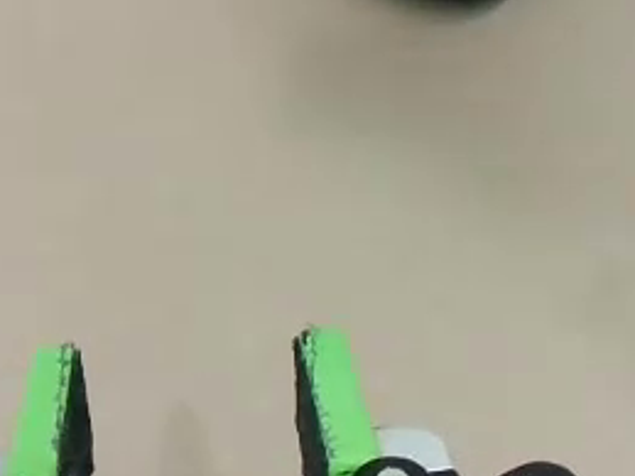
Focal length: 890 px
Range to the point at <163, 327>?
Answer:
0.281 metres
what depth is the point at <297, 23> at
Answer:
0.313 metres
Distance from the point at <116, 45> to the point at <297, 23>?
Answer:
0.066 metres
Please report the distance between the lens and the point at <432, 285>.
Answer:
0.300 metres
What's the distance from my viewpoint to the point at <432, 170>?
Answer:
0.310 metres
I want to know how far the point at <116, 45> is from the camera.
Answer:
0.298 metres
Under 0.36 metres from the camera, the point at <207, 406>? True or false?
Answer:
true
